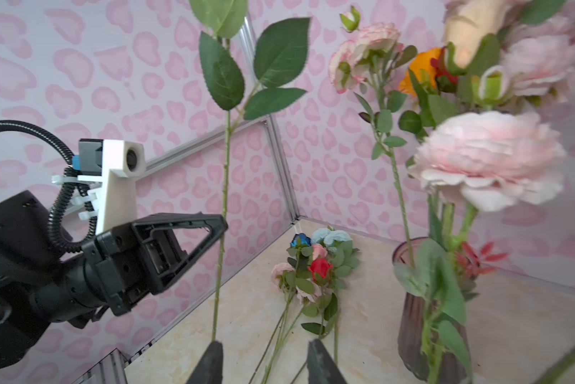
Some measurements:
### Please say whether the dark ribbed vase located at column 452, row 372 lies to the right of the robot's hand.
yes

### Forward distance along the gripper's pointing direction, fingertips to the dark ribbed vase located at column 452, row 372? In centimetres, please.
The dark ribbed vase located at column 452, row 372: 16.0 centimetres.

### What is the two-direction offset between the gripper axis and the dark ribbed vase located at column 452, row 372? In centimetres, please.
Shift 29.0 centimetres right and 27.3 centimetres down.

